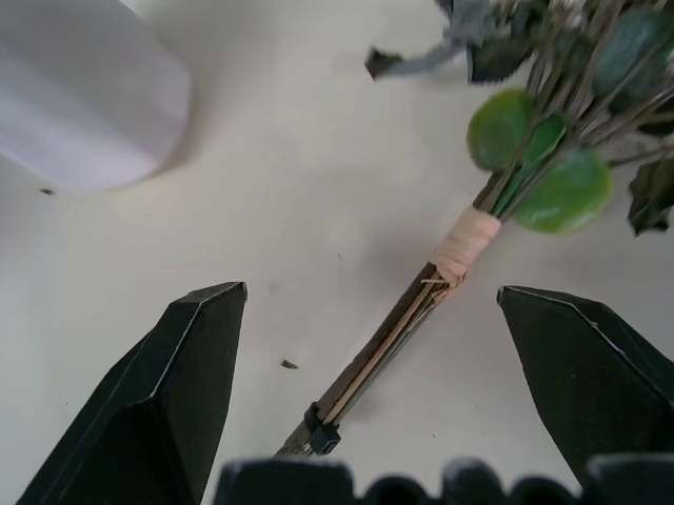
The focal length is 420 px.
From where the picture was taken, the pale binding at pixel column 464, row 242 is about 5 inches away.
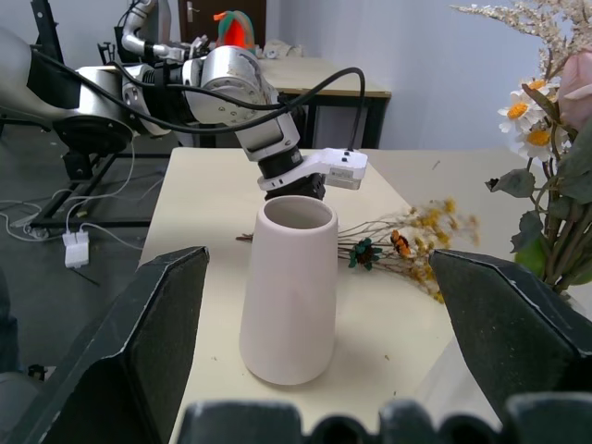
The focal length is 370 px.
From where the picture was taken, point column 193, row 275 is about 3 inches away.
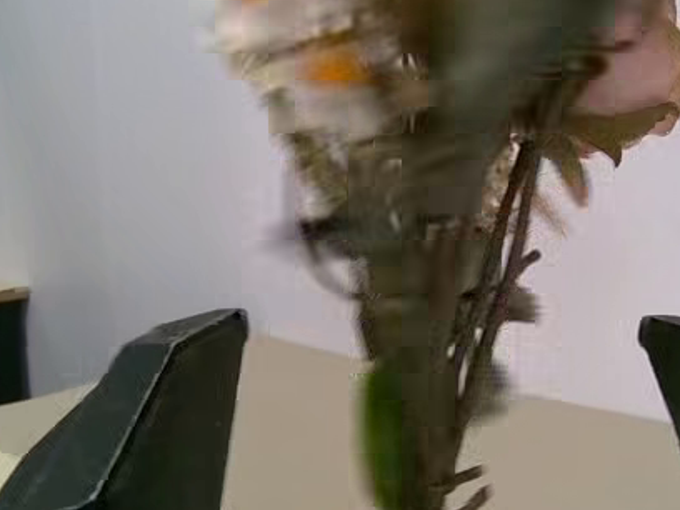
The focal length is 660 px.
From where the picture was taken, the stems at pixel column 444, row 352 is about 4 inches away.
